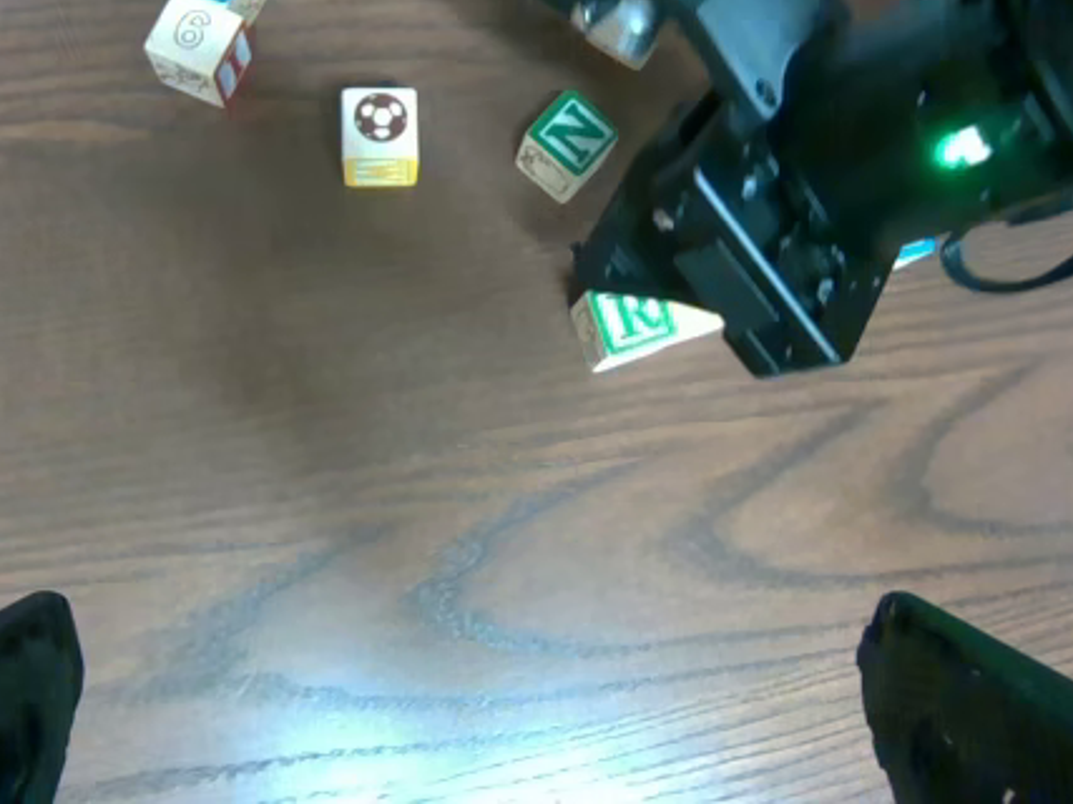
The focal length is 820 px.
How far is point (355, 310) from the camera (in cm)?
34.0
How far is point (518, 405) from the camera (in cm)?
33.9
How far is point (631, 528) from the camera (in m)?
0.33
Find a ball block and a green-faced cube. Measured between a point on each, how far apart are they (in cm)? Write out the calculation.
Ball block: at (197, 46), depth ≈ 32.3 cm
Green-faced cube: at (626, 327), depth ≈ 31.9 cm
Difference across the image ≈ 20.3 cm
Depth difference = 32.3 − 31.9 = 0.4 cm
Distance = √(difference across the image² + depth difference²) = √(20.3² + 0.4²) = 20.3 cm
